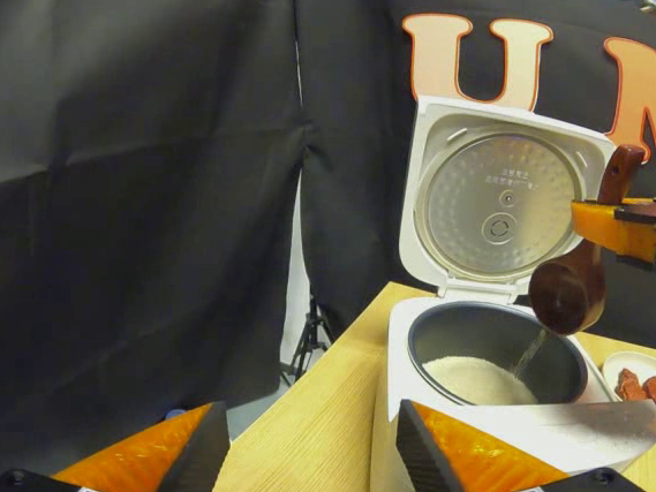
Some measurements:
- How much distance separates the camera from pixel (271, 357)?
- ~114.9 cm
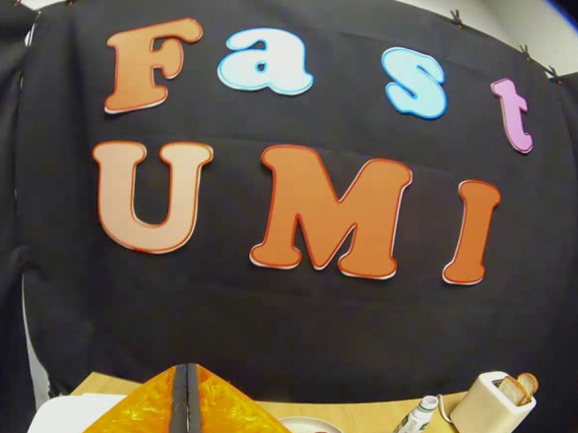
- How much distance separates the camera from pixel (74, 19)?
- ~65.4 cm
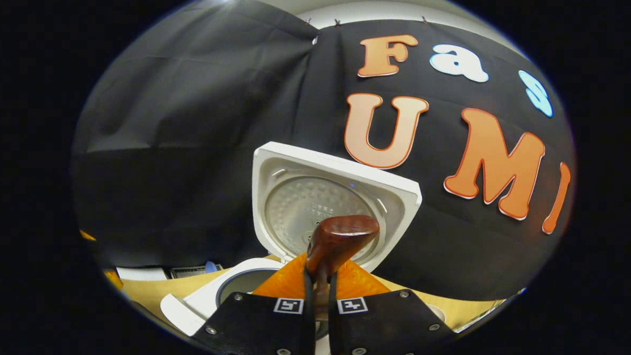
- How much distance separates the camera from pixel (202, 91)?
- ~50.3 cm
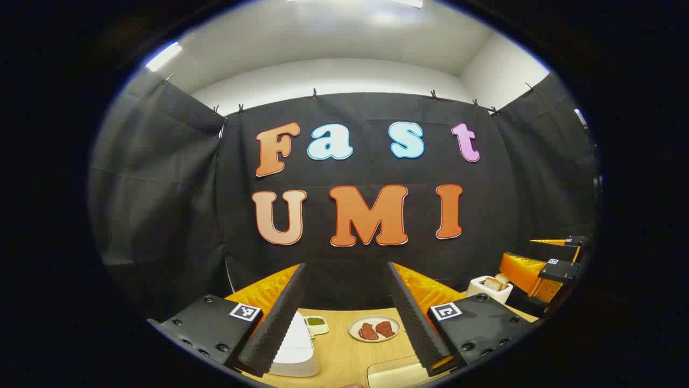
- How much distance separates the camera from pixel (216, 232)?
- ~82.8 cm
